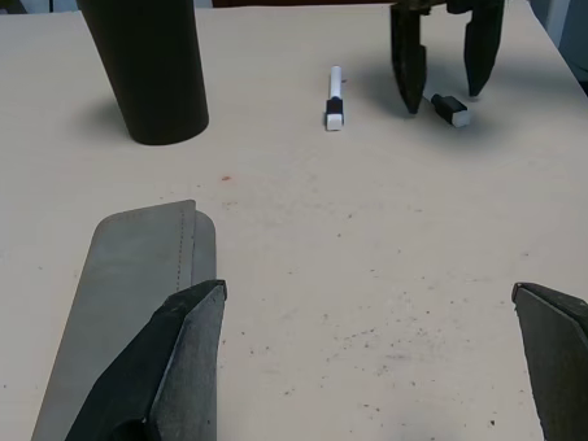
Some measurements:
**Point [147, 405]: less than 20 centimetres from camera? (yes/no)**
Yes.

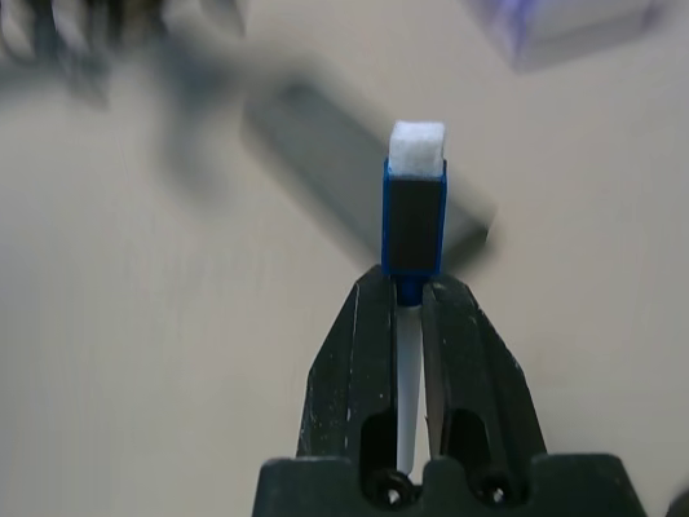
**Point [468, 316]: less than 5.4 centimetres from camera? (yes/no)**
No.

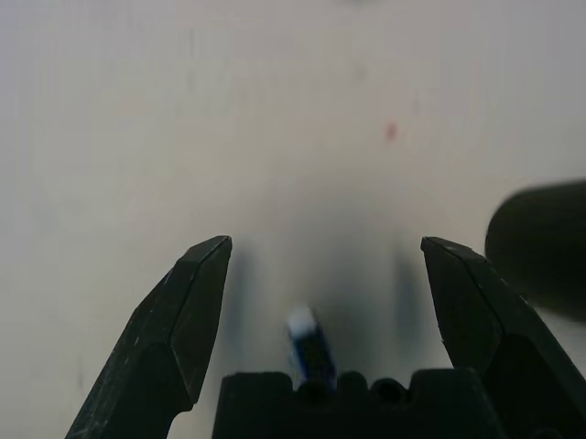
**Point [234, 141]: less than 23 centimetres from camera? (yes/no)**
Yes.

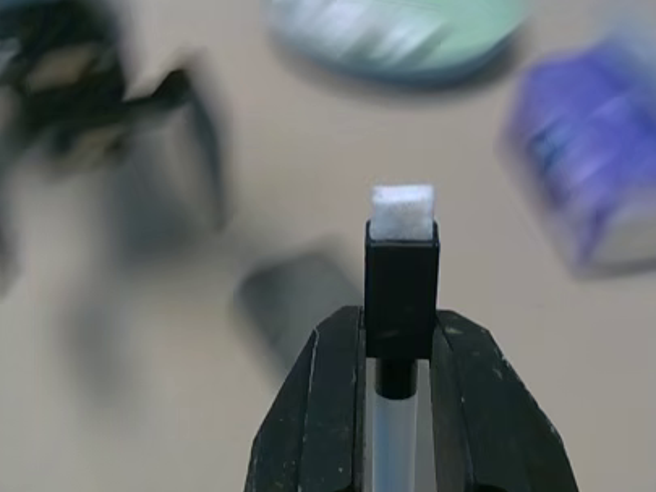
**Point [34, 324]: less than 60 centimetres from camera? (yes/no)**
Yes.

